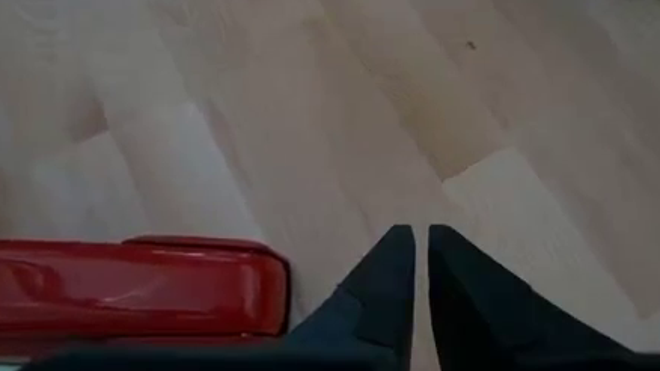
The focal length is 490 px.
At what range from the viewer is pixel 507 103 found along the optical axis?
0.832 ft

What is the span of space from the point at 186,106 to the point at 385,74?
0.352 feet

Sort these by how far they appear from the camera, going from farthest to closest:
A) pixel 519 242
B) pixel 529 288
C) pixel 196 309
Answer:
1. pixel 519 242
2. pixel 196 309
3. pixel 529 288

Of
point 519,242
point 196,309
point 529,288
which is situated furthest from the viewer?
point 519,242

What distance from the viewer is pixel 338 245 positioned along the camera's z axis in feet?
0.765

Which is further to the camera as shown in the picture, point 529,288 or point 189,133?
point 189,133

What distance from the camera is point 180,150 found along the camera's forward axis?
25.4 centimetres

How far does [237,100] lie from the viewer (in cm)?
26.2

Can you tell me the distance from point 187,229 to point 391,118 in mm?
115

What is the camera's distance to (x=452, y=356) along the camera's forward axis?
8.0 centimetres

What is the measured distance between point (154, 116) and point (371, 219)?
4.95 inches

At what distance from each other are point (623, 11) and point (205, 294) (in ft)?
0.906

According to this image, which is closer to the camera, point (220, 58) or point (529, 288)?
point (529, 288)

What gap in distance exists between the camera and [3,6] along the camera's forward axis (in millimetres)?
291

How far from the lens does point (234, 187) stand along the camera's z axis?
9.68 inches

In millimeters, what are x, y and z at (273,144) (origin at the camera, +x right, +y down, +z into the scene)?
(-28, -21, 252)

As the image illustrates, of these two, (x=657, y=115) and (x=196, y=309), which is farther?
(x=657, y=115)

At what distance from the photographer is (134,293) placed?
188mm

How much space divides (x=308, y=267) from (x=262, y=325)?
4.6cm

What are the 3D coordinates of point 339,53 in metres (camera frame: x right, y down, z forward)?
(0.006, -0.073, 0.269)

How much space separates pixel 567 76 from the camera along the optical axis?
0.845ft

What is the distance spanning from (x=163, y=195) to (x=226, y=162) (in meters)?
0.034

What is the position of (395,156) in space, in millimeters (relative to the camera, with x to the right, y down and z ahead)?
(34, -15, 247)
